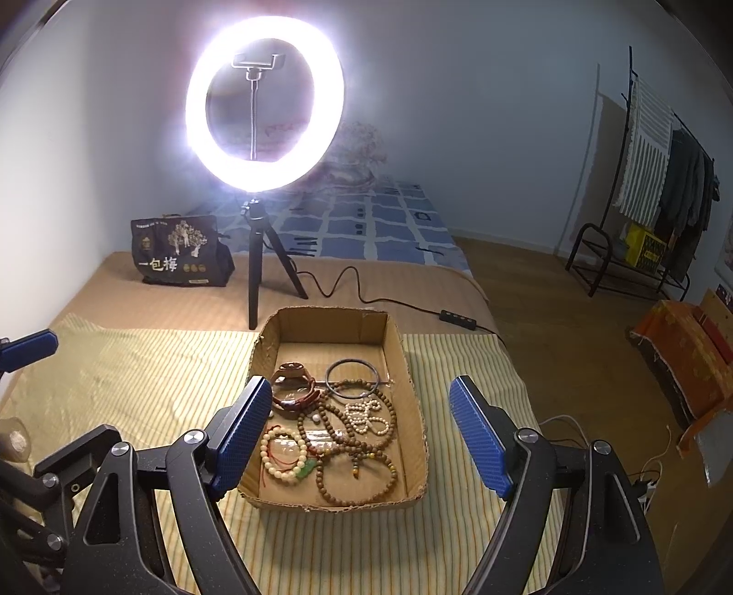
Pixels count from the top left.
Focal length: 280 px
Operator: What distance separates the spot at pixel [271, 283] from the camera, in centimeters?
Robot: 55.1 cm
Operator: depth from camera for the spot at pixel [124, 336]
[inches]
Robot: 14.7 in
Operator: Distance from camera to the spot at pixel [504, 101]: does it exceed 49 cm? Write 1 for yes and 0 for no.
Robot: 1
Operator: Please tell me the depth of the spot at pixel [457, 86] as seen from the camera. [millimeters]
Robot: 1163 mm
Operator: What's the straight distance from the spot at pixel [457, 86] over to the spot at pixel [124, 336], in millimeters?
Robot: 1790 mm
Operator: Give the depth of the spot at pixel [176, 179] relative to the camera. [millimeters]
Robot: 826 mm
